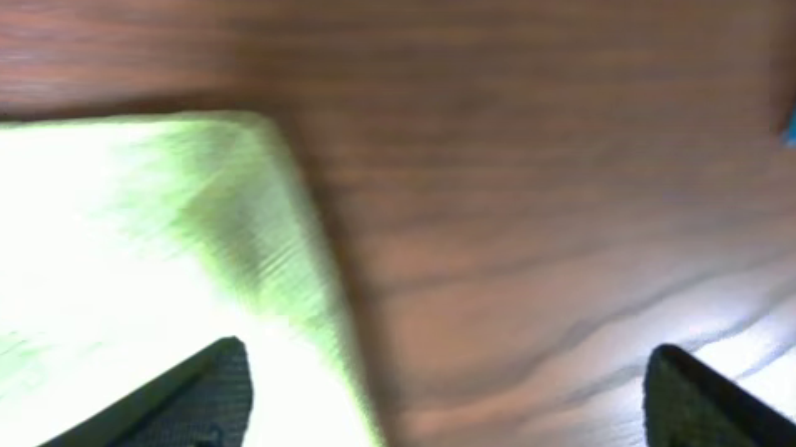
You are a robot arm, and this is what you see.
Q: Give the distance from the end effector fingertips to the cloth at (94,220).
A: approximately 85 mm
